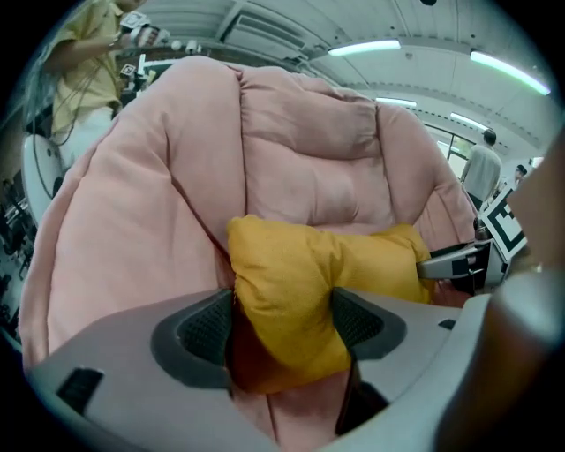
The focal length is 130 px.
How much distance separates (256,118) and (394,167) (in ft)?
1.084

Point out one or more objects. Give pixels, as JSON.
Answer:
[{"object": "pillow", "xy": [300, 283]}]

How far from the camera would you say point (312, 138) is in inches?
8.80

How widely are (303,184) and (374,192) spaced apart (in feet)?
0.574

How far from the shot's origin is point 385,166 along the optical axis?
0.280 meters

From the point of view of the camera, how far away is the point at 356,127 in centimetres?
23.3

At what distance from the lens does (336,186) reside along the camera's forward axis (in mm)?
247

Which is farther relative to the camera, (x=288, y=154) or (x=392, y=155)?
(x=392, y=155)

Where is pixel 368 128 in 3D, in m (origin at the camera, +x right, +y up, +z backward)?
(0.198, 0.230, -0.246)

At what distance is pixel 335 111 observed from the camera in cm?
20.9

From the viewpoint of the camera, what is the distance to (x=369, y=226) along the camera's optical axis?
26.7cm

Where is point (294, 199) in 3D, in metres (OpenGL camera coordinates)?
(0.015, 0.043, -0.217)

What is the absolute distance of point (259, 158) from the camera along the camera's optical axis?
0.663 ft

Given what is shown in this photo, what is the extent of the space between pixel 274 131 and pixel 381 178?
0.870 ft

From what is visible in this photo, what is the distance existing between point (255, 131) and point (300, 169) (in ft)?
0.338

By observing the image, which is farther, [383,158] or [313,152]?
[383,158]

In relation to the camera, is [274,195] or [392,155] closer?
[274,195]

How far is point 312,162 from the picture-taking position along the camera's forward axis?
0.785ft
